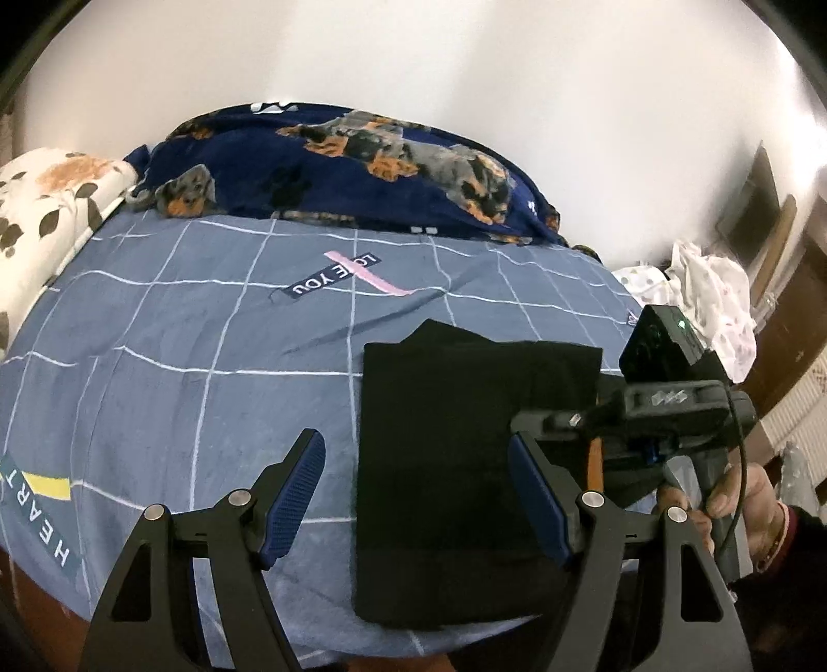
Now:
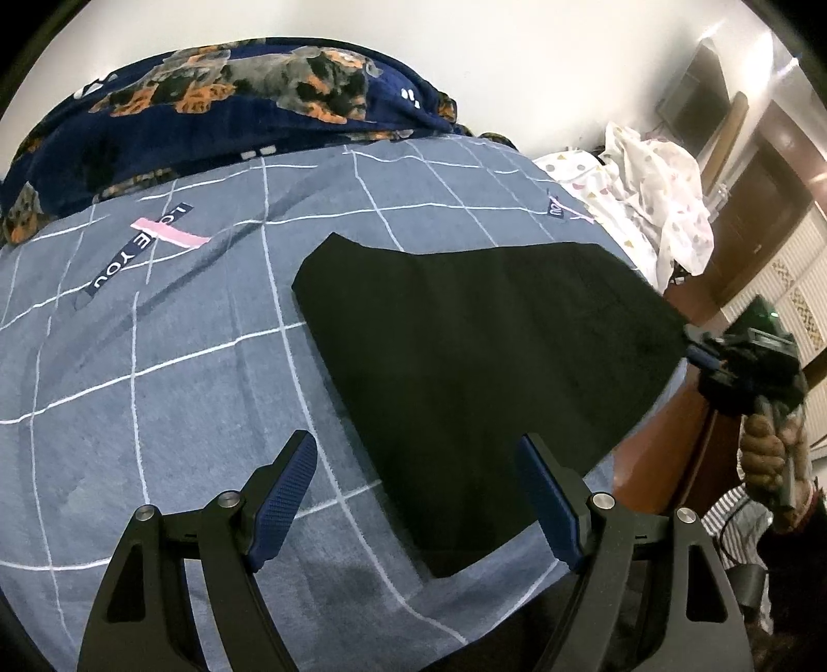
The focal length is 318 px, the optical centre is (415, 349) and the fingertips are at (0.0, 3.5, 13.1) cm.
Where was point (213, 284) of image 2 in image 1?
[417, 327]
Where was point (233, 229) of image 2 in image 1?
[428, 291]
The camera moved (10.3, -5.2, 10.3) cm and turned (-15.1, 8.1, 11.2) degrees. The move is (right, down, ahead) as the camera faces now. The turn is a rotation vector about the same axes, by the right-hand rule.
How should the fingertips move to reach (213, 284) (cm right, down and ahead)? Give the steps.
Match in image 1: (417, 327)
Lens distortion: too large to triangulate
Estimated depth ≈ 21.1 cm
Right of the camera ≈ -15.9 cm
Down from the camera ≈ -5.2 cm
Offset = (right, down, depth) - fingertips = (-15.9, -5.2, 21.1) - (0.0, 3.5, 13.1) = (-15.9, -8.7, 8.0) cm
If I closed now, would that point be between the fingertips? no
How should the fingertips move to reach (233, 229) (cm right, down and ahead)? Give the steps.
Match in image 1: (428, 291)
Lens distortion: too large to triangulate
Estimated depth ≈ 23.5 cm
Right of the camera ≈ -16.2 cm
Down from the camera ≈ -10.7 cm
Offset = (right, down, depth) - fingertips = (-16.2, -10.7, 23.5) - (0.0, 3.5, 13.1) = (-16.2, -14.2, 10.4) cm
If I closed now, would that point be between the fingertips? no
